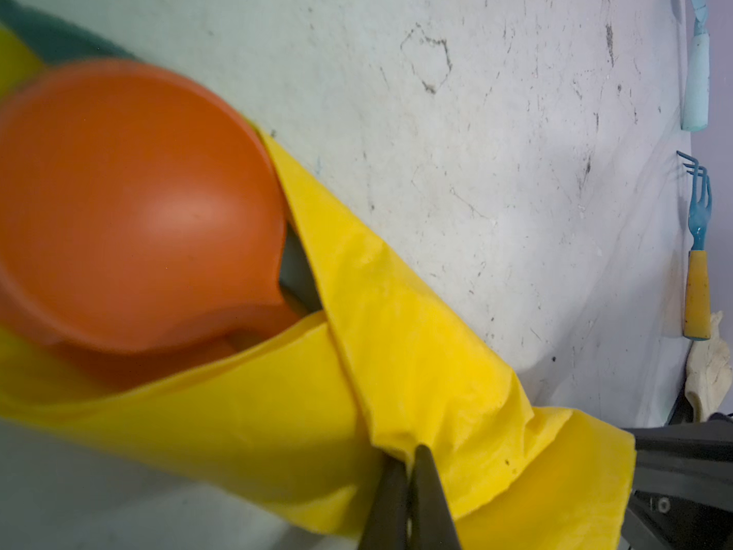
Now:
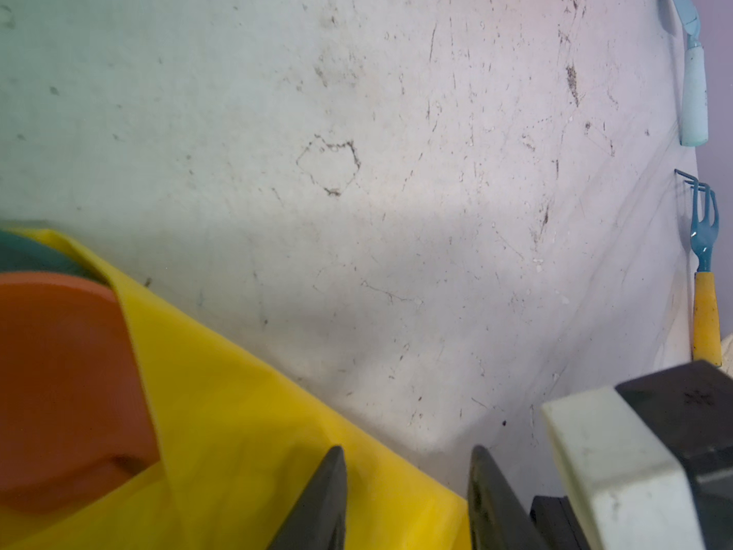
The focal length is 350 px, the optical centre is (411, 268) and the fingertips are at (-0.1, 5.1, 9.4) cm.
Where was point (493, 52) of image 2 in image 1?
out of view
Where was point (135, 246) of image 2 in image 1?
[261, 92]
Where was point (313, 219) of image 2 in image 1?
[413, 112]
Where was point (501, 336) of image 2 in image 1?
[553, 273]
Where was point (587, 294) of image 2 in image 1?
[614, 251]
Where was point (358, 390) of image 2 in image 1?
[445, 297]
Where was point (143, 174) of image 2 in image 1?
[270, 14]
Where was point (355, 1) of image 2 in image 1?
out of view
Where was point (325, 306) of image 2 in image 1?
[421, 205]
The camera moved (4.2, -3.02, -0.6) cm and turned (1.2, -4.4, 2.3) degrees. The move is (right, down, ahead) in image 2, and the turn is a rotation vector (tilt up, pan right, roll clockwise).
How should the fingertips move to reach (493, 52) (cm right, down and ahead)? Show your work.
In image 1: out of view, so can't triangulate
Estimated depth ~ 19.5 cm
Right of the camera ~ 4.6 cm
Down from the camera ~ -11.3 cm
Offset = (right, down, depth) - fingertips = (4.6, -11.3, 19.5) - (-0.1, 5.1, 9.4) = (4.7, -16.4, 10.1) cm
Between the fingers? no
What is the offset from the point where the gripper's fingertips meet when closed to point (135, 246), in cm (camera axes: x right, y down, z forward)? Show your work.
In image 1: (261, 92)
Lens distortion: small
Corrected for the turn = (261, 92) rotated by (-1.2, 4.4, -2.3) degrees = (287, 111)
Disparity in x = 287 - 135 = 152 px
Pixels from centre = 287 - 411 = -124 px
Depth = (focal length * move right - pixels from centre * move ahead) / disparity = (350 * 4.2 - (-124) * (-0.6)) / 152 = (1470 - 74.4) / 152 = 1395.6 / 152 = 9.2 cm
Right of the camera = (x - centre x) * depth / focal length = (135 - 411) * 9.2 / 350 = -7.3 cm
Down from the camera = (y - centre y) * depth / focal length = (246 - 268) * 9.2 / 350 = -0.6 cm
Offset = (right, down, depth) - fingertips = (-7.3, -0.6, 9.2) - (-0.1, 5.1, 9.4) = (-7.2, -5.7, -0.2) cm
Between the fingers? no
